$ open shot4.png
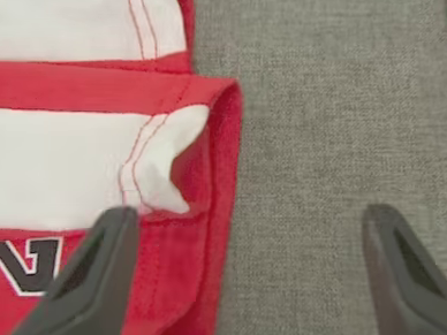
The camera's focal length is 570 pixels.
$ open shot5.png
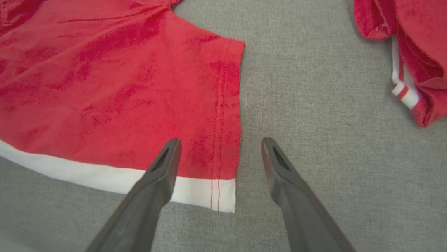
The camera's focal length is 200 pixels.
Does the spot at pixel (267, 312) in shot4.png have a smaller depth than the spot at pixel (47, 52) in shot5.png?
Yes
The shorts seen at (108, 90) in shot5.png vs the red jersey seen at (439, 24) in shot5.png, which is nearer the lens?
red jersey
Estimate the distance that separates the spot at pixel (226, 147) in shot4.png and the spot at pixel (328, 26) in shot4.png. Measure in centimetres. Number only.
5.4
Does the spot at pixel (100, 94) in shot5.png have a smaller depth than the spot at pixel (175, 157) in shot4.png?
No
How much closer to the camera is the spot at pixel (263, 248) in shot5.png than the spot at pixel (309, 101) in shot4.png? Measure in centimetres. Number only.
3.4
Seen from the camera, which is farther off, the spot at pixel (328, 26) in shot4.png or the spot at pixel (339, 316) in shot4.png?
spot at pixel (328, 26) in shot4.png
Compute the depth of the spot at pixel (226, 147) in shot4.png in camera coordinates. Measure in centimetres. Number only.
16.5
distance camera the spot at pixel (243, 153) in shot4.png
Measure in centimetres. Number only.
17.1
